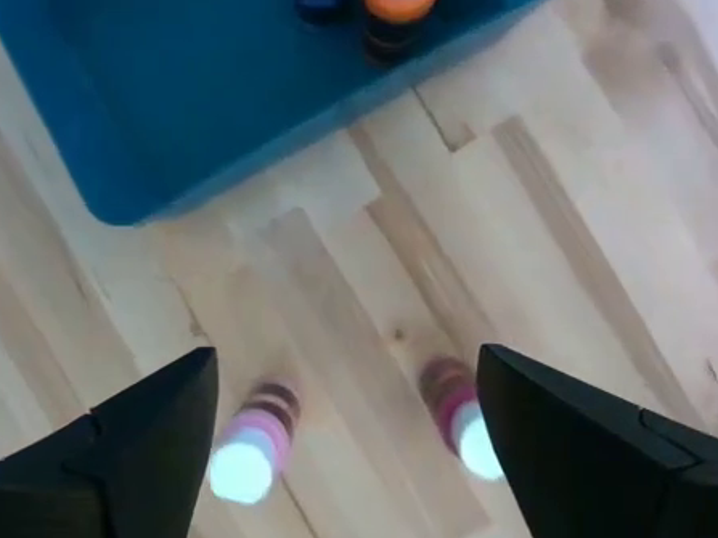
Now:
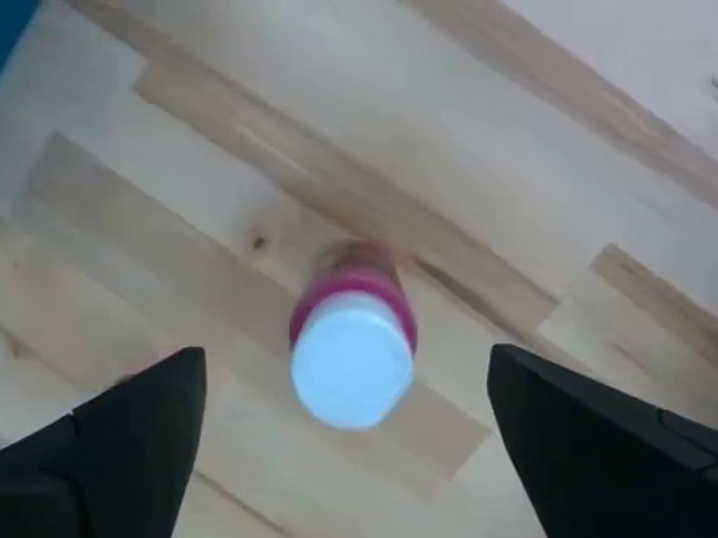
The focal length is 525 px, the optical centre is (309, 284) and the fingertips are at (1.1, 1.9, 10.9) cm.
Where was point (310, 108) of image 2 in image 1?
[469, 267]
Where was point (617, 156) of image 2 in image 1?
[638, 380]
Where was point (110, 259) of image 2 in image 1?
[295, 299]
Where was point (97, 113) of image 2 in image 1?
[332, 208]
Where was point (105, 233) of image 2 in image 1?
[300, 282]
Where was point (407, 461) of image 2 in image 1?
[429, 522]
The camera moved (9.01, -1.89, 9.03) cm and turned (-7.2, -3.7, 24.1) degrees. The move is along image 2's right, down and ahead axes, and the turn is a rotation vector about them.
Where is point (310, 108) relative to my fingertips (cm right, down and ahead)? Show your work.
Match in image 1: (469, 267)
Lens distortion: small
Corrected for the turn = (469, 267) rotated by (7.2, 3.7, -24.1) degrees = (474, 127)
Disparity in x = 474 − 310 = 164 px
Pixels from centre = 474 − 309 = 165 px
Depth = (focal length × move right − pixels from centre × move ahead) / disparity = (525 × 9.01 − 165 × 9.03) / 164 = (4730.25 − 1489.95) / 164 = 3240.3 / 164 = 19.8 cm
Right of the camera = (x − centre x) × depth / focal length = (310 − 309) × 19.8 / 525 = 0.0 cm
Down from the camera = (y − centre y) × depth / focal length = (108 − 284) × 19.8 / 525 = -6.6 cm
From the fingertips = (right, down, depth) − fingertips = (0.0, -6.6, 19.8) − (1.1, 1.9, 10.9) = (-1.1, -8.5, 8.9) cm
If I closed now, would that point be between the fingertips? no
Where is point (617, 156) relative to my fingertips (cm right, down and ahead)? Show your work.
Match in image 1: (638, 380)
Lens distortion: small
Corrected for the turn = (638, 380) rotated by (7.2, 3.7, -24.1) degrees = (684, 162)
Disparity in x = 684 − 617 = 67 px
Pixels from centre = 684 − 309 = 375 px
Depth = (focal length × move right − pixels from centre × move ahead) / disparity = (525 × 9.01 − 375 × 9.03) / 67 = (4730.25 − 3386.25) / 67 = 1344 / 67 = 20.1 cm
Right of the camera ≈ 12.0 cm
Down from the camera ≈ -4.9 cm
From the fingertips = (right, down, depth) − fingertips = (12.0, -4.9, 20.1) − (1.1, 1.9, 10.9) = (10.9, -6.8, 9.2) cm
If I closed now, would that point be between the fingertips? no
